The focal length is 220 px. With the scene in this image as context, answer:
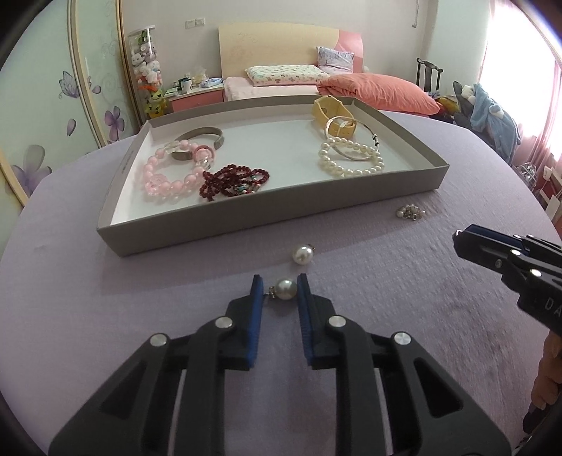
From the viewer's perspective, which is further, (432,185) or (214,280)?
(432,185)

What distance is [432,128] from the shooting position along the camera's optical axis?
346mm

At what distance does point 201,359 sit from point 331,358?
4.5 centimetres

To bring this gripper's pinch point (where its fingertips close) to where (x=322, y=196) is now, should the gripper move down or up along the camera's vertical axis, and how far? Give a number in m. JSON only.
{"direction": "up", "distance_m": 0.058}

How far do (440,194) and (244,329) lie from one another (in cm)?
24.6

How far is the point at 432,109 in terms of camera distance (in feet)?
3.26

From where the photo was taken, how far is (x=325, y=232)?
0.517 feet

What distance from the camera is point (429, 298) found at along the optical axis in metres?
0.12

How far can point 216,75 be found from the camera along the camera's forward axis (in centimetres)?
158.5

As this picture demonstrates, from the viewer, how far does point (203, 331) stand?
71mm

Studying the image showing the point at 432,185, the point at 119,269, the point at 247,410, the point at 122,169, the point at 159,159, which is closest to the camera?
the point at 247,410

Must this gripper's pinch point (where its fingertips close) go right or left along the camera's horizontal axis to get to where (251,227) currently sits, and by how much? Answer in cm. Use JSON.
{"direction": "left", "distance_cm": 2.1}

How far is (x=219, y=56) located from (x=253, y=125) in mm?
1934

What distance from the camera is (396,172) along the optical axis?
0.500ft

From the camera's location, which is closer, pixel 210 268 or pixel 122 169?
pixel 210 268

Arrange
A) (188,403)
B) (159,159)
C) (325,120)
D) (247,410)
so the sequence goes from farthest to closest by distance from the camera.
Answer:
(325,120) > (159,159) > (247,410) > (188,403)

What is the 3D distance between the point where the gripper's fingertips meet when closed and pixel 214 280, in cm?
4.2

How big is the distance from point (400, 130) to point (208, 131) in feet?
0.83

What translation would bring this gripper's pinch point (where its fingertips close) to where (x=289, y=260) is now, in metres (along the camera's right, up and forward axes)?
(0.006, 0.014, 0.012)

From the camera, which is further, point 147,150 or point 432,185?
point 147,150

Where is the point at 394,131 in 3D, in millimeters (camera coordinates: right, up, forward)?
(155, 132, 242)

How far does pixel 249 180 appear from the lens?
0.18 metres

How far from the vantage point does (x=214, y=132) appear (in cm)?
24.8

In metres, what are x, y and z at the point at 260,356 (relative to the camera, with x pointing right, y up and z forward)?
(-0.011, -0.069, 0.103)

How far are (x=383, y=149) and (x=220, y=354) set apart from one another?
0.28m

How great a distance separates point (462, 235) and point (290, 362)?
0.14m

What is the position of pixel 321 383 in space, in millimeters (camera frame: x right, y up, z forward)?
(22, -83, 93)
